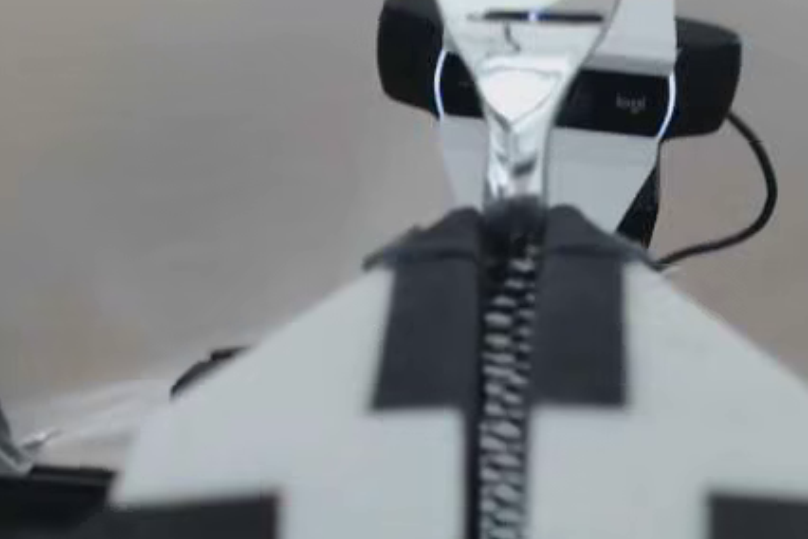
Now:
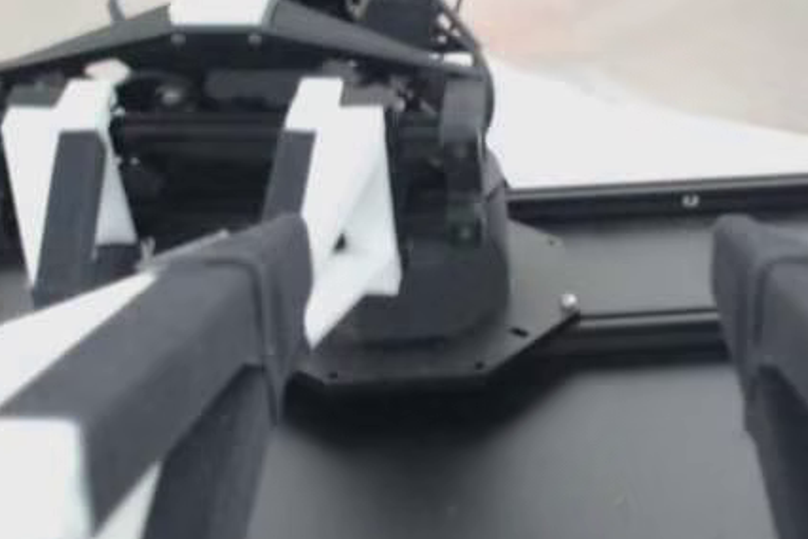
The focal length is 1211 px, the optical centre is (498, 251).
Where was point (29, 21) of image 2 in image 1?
[114, 256]
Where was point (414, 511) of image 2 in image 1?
out of view
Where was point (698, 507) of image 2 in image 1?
out of view
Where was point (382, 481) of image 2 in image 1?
out of view
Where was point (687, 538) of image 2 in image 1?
out of view
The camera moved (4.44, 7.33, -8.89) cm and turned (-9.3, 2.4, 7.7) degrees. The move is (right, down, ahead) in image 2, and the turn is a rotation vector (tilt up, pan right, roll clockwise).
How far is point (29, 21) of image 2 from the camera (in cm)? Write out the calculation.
In image 1: (114, 256)
Lens distortion: small
Without the rotation = (114, 256) rotated by (9.3, -2.4, -7.7) degrees = (44, 114)
Disparity in y = 114 - 21 = 93 px
Pixels from centre = 114 - 251 = -137 px
Depth = (focal length × move down - pixels from centre × move ahead) / disparity = (1211 × 7.33 - (-137) × (-8.89)) / 93 = (8876.63 - 1217.93) / 93 = 7658.7 / 93 = 82.4 cm
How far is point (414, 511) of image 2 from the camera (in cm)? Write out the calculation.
In image 1: out of view, so can't triangulate
Depth ≈ 58.2 cm
